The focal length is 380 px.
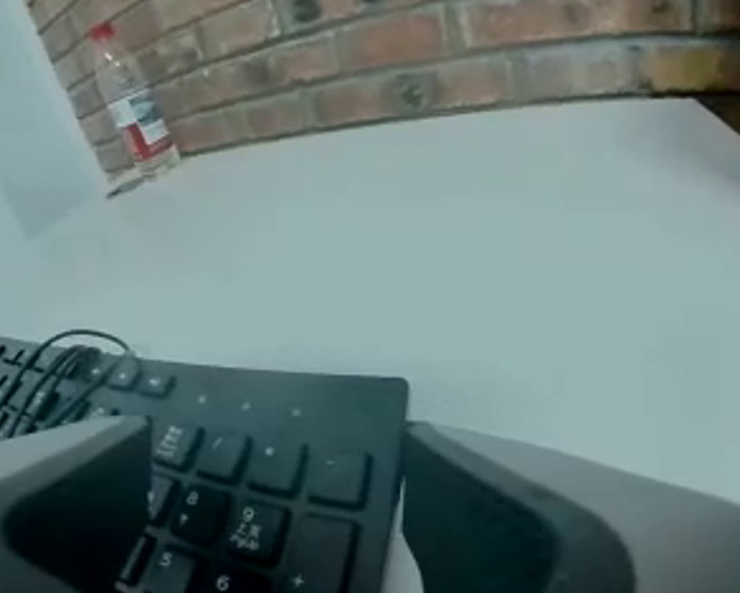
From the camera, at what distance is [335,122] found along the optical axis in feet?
1.396

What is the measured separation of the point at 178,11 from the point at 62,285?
0.368 m

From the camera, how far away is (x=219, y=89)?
0.428m

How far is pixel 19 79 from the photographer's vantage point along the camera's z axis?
409 mm

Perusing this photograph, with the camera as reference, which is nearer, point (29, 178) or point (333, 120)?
point (333, 120)

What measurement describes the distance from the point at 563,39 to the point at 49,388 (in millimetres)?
472

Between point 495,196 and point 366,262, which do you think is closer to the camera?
point 366,262

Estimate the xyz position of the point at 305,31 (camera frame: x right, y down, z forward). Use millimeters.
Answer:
(-60, -289, 358)

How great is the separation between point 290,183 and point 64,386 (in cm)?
25.5

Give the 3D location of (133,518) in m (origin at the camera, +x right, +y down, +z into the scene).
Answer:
(-0.052, 0.054, 0.074)

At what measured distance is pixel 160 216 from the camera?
352mm

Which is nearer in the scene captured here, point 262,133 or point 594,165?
point 594,165

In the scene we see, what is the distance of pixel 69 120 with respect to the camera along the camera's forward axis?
0.511m

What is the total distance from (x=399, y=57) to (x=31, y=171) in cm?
62.2

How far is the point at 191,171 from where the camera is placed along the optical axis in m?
0.449

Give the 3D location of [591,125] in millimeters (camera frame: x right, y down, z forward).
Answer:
(195, -137, 299)

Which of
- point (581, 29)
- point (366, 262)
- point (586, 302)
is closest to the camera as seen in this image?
point (586, 302)

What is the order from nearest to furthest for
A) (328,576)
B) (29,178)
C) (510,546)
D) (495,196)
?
1. (510,546)
2. (328,576)
3. (495,196)
4. (29,178)

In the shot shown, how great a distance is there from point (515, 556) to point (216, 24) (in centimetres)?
52.2

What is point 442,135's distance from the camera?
1.136 feet

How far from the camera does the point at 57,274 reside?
0.995ft

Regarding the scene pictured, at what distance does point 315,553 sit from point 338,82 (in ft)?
1.406

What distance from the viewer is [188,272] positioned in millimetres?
254
